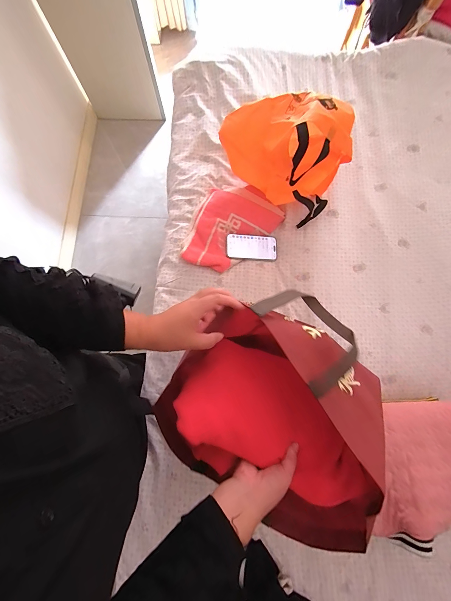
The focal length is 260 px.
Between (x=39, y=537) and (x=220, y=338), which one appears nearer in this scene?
(x=39, y=537)

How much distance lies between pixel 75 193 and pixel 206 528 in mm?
1543

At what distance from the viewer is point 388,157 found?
838mm

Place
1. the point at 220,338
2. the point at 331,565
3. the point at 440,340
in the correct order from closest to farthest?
the point at 220,338 → the point at 331,565 → the point at 440,340

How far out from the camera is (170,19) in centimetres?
159.4

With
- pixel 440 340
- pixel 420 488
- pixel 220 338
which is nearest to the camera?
pixel 220 338

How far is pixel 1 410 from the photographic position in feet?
0.573

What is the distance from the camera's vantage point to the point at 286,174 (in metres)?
0.642

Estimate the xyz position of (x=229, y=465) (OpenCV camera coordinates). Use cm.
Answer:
(0.6, 26.4, 41.1)

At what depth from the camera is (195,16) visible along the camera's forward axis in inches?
63.73

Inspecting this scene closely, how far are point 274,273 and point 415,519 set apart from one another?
63.1 cm

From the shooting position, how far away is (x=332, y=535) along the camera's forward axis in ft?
1.333

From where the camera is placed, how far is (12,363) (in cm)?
19.6

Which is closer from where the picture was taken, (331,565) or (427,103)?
(331,565)

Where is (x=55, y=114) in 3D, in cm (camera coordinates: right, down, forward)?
(-82.7, -90.8, 125.4)

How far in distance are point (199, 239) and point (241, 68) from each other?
627 millimetres

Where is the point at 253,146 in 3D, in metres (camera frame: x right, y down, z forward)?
(0.070, -0.390, 0.652)

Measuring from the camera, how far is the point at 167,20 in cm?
158.4

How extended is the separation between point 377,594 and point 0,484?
33.85 inches

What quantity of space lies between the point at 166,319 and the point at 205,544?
0.934ft

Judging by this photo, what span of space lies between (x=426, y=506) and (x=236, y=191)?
88.6 cm

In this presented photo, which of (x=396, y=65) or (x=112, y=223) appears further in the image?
(x=112, y=223)

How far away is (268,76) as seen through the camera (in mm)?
890
